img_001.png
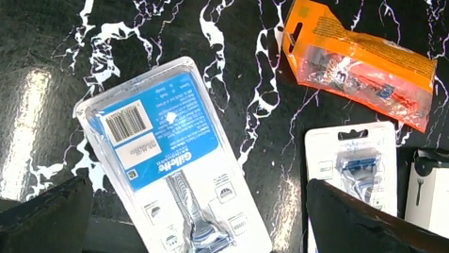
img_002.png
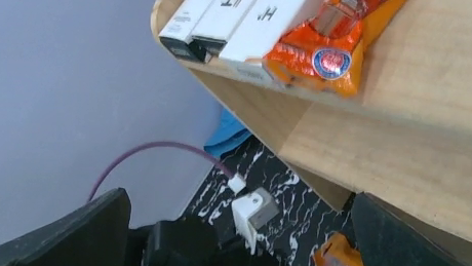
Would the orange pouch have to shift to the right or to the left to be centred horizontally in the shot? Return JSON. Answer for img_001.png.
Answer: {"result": "left"}
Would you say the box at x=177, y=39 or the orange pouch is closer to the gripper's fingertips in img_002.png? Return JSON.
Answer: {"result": "orange pouch"}
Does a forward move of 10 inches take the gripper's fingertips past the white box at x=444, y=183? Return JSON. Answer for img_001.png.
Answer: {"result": true}
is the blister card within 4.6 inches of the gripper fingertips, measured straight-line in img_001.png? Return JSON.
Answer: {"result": false}
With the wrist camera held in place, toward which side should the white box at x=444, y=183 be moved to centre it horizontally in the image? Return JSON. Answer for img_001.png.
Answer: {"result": "left"}
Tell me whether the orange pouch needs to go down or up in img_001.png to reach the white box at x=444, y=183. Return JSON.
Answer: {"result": "down"}
